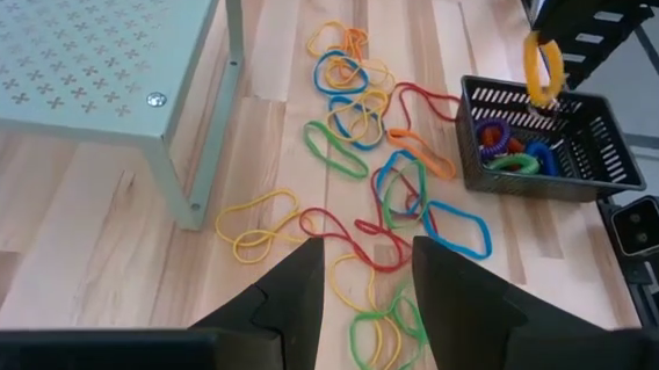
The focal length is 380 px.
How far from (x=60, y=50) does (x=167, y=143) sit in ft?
0.261

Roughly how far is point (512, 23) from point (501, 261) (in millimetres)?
357

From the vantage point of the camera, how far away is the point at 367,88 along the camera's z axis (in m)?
0.408

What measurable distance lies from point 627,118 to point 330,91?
6.110 ft

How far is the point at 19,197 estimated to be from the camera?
0.300 meters

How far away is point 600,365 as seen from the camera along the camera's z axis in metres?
0.040

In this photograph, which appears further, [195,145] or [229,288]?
[195,145]

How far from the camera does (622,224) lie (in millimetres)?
337

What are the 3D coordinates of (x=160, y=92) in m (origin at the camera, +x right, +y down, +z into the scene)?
(-0.089, -0.049, 0.199)

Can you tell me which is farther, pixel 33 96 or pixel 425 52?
pixel 425 52

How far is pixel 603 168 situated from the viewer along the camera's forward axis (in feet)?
1.156

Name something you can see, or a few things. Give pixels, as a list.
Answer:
- black mesh basket [545,147]

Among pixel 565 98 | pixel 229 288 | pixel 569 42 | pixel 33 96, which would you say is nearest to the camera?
pixel 33 96

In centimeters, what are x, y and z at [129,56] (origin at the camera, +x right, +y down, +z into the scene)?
(-11.0, -7.1, 20.7)

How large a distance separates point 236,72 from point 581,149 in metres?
0.368

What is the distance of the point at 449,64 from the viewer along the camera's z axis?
1.472 ft

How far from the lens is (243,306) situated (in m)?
0.065

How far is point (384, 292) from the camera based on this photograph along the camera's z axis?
298 millimetres
